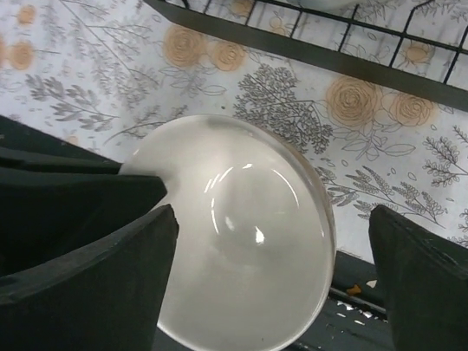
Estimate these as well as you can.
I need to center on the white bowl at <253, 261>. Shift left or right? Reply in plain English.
I'd say left.
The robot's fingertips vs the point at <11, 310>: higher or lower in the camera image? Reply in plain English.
In the camera image, the robot's fingertips appear higher than the point at <11, 310>.
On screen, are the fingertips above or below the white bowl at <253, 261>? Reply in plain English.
The fingertips appear above the white bowl at <253, 261> in the picture.
